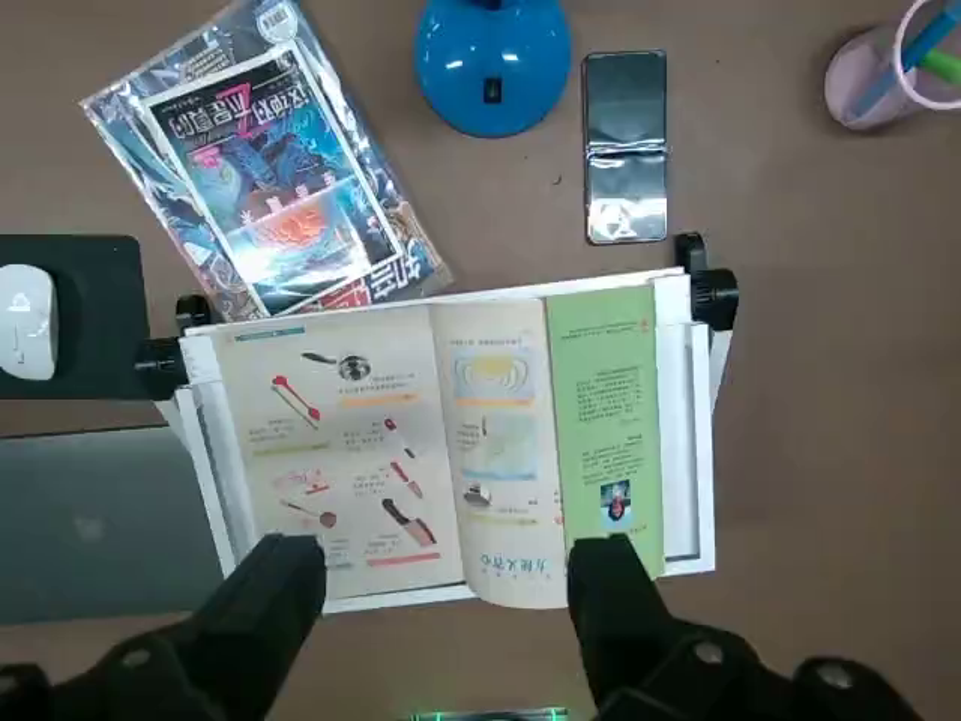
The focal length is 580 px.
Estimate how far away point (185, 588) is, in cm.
62.6
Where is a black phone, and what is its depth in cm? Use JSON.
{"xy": [626, 143], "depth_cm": 53.0}
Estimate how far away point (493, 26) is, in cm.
50.0
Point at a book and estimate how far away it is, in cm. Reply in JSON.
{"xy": [451, 436], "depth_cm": 45.4}
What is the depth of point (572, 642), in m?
0.653
